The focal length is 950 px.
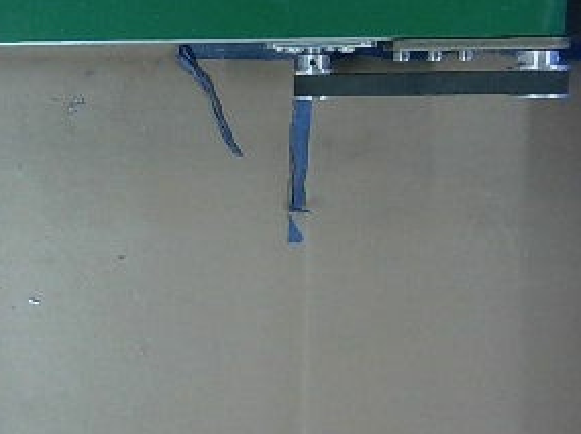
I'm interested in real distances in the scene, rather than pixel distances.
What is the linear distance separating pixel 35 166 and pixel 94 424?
0.473ft

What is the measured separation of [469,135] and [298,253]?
0.360ft

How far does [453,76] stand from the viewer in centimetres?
43.3

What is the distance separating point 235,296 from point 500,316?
0.469ft

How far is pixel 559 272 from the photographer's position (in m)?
0.520

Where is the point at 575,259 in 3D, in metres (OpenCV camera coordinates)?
(0.152, 0.023, 0.519)

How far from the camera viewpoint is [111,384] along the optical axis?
512 millimetres

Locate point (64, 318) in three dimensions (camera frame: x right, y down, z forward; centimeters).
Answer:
(-12.1, 5.5, 50.5)

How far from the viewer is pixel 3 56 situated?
18.93 inches

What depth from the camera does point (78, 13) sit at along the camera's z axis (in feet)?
1.348

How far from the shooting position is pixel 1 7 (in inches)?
16.07

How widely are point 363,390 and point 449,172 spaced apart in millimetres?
127

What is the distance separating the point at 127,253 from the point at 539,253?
0.721 ft

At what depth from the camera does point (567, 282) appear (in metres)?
0.521

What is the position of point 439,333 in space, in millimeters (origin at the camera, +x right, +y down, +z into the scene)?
(80, 62, 520)

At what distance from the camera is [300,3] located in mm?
418

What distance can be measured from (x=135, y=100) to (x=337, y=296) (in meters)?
0.150

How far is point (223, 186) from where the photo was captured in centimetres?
50.0
